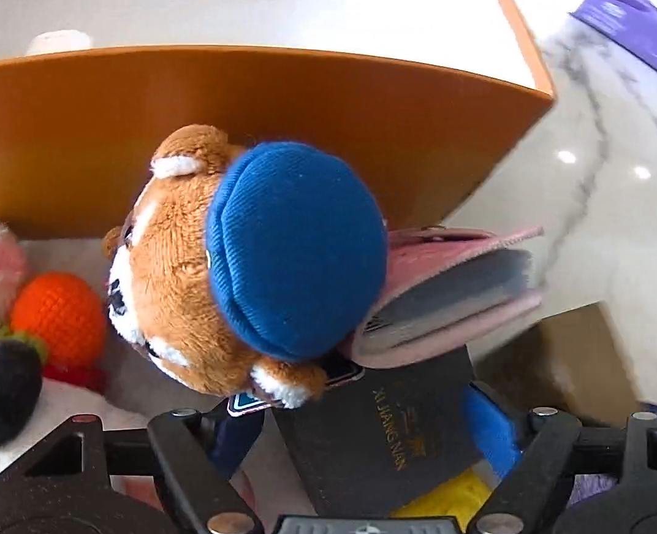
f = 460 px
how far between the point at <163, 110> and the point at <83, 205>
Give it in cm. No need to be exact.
7 cm
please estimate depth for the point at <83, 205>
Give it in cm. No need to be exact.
17 cm
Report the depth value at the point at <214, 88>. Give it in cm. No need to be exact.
12 cm
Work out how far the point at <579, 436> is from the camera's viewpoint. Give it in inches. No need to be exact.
3 in
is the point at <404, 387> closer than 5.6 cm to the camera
no
